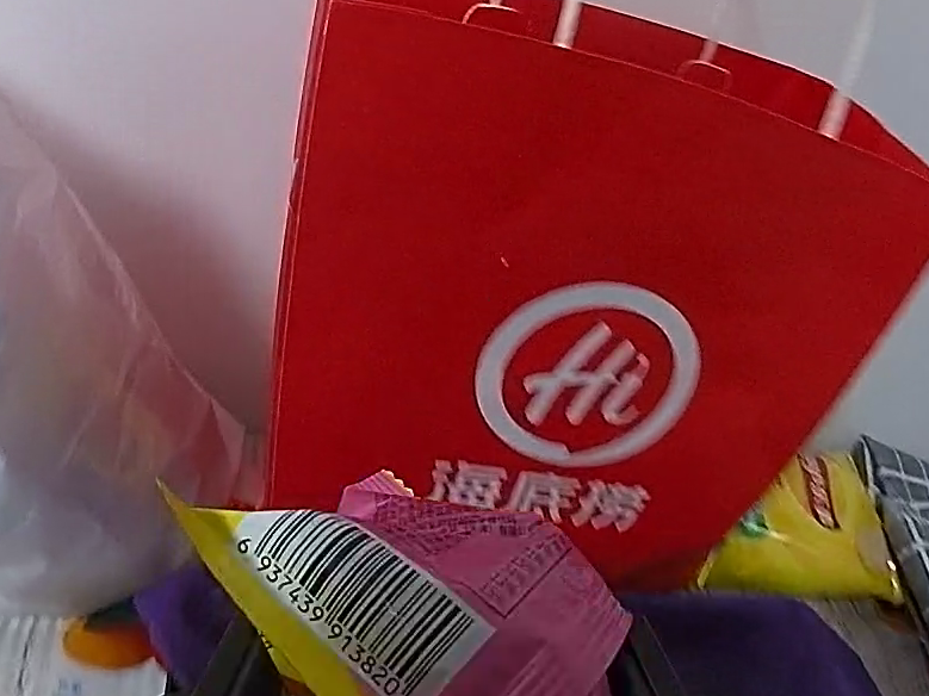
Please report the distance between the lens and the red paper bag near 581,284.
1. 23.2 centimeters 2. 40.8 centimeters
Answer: 1
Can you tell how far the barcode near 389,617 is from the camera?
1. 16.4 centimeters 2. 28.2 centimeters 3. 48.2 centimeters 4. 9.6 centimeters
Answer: 4
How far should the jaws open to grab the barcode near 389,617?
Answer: 1.6 centimeters
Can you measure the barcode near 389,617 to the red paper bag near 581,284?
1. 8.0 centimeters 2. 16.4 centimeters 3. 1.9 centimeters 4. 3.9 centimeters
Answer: 2
